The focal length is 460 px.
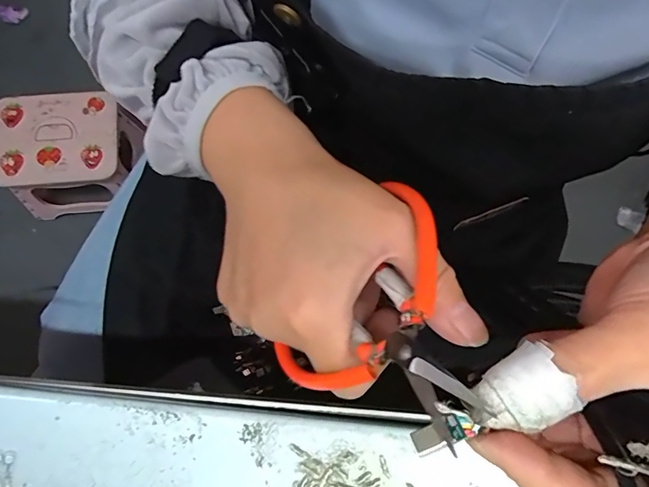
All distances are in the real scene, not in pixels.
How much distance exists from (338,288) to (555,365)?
2.87 inches

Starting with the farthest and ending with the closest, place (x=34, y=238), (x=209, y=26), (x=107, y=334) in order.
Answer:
1. (x=34, y=238)
2. (x=107, y=334)
3. (x=209, y=26)

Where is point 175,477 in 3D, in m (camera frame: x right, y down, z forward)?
(-0.065, 0.102, 0.196)

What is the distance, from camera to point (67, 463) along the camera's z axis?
192 mm

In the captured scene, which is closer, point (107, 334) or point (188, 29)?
point (188, 29)

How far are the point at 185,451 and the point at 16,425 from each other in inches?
2.99

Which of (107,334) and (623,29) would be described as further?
(107,334)

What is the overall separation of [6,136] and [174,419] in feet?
2.668

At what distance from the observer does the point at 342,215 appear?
181mm

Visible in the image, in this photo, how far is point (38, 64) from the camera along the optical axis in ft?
3.464

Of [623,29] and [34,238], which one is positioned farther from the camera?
[34,238]

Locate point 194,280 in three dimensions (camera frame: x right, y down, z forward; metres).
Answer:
(-0.130, 0.038, 0.452)

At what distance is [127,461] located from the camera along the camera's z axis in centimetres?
19.4

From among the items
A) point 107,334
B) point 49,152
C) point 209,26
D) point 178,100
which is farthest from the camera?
point 49,152

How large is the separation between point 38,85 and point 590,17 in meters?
1.229

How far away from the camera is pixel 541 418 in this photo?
0.444 ft

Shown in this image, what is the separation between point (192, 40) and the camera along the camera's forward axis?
0.790 feet

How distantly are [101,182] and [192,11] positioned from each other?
2.233ft

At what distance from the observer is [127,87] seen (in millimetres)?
251

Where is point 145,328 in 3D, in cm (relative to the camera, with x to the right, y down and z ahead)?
(-18.1, 8.6, 45.1)

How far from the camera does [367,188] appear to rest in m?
0.186

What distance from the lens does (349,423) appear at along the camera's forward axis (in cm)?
20.8

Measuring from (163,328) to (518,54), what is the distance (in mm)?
391
